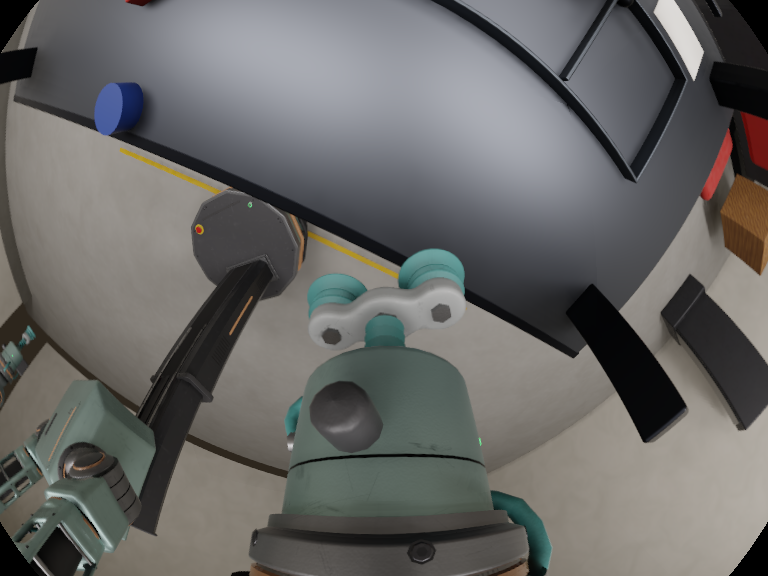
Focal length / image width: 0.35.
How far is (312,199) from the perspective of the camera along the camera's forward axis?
0.364 meters

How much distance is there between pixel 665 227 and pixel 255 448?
13.936 feet

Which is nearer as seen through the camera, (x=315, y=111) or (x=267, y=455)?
(x=315, y=111)

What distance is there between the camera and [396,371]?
0.200 feet

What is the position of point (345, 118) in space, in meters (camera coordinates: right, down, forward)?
(-0.050, -0.219, 0.301)

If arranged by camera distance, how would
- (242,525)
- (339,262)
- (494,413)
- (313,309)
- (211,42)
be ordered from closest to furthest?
1. (313,309)
2. (211,42)
3. (339,262)
4. (494,413)
5. (242,525)

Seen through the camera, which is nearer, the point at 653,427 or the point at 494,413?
the point at 653,427

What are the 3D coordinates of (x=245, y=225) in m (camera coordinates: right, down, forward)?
(-0.582, -0.262, 1.016)

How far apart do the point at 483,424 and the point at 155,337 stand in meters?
3.326

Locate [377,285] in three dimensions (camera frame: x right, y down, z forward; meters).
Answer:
(-0.036, -0.014, 1.496)

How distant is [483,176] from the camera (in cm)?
34.5

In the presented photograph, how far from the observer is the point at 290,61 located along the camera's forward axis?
25.0 cm

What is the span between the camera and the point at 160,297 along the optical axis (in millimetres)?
1539

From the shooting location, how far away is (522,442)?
2.940m

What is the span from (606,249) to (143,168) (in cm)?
203.6

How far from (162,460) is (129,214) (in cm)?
164.7

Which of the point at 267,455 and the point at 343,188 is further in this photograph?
the point at 267,455

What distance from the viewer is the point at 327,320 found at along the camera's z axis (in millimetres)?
112

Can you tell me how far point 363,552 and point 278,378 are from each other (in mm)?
2250

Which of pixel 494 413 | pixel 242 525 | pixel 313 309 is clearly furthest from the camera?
pixel 242 525

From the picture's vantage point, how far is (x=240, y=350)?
1.815 metres

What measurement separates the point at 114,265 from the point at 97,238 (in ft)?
0.900

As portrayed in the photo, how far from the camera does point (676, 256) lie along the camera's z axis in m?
1.343
